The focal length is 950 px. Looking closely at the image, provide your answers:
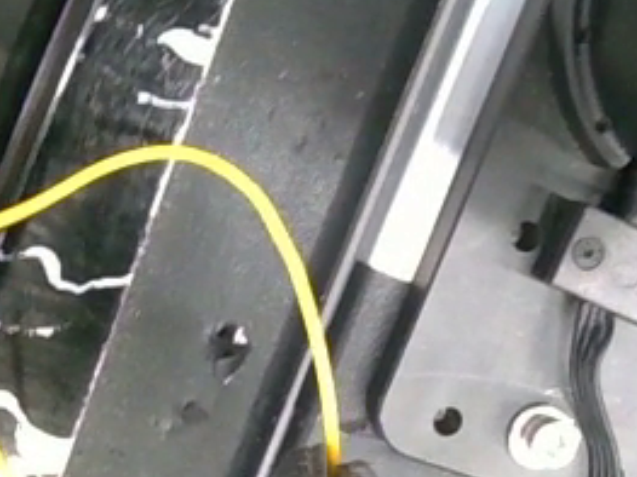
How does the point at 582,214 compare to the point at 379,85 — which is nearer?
the point at 582,214

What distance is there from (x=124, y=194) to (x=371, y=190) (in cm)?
5.3

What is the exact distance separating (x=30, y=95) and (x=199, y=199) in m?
0.057

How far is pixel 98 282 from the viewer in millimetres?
185

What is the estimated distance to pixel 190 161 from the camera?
0.631 ft

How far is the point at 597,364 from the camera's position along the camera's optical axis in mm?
194

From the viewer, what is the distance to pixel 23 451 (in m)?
0.185

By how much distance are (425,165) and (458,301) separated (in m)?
0.028

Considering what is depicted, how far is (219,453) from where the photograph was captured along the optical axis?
20.8 cm

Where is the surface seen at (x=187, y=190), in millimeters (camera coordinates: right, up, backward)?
(-27, 9, -197)

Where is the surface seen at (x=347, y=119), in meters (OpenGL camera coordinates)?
(0.006, 0.025, -0.205)

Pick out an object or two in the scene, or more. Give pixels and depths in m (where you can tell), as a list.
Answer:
- metal rail (468, 35): 0.192 m
- yellow cable (178, 156)

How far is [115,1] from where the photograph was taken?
18.0cm

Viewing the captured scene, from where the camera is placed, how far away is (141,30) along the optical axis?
0.593 ft

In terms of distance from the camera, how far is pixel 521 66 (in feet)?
0.608

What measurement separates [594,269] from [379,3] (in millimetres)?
71
